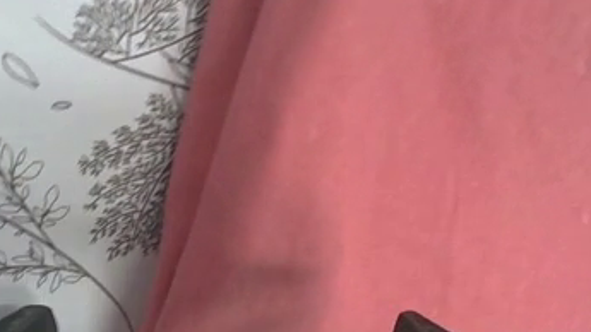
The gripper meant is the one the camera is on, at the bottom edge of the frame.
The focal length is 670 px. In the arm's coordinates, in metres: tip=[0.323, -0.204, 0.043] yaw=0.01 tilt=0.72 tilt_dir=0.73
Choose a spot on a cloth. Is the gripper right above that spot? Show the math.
Cloth: at (483, 124)
Going straight down, the gripper lands at: (192, 302)
Offset right in the picture ≈ 0.096 m
Offset up in the picture ≈ 0.030 m
Picture right, in the arm's axes = (cos(yaw), sin(yaw)) = (cos(0.01), sin(0.01)) = (1.000, 0.010)
Picture up, in the arm's axes = (-sin(yaw), cos(yaw)) = (-0.010, 1.000)
Move = offset right · picture right + offset up · picture up = 0.096 · (1.000, 0.010) + 0.030 · (-0.010, 1.000) = (0.096, 0.031) m
Goal = tip + move = (0.323, -0.204) + (0.096, 0.031) = (0.419, -0.173) m
Length of the move = √(0.096² + 0.031²) = 0.101 m
Lined up (within 0.02 m)? 0.101 ≥ 0.02, so no
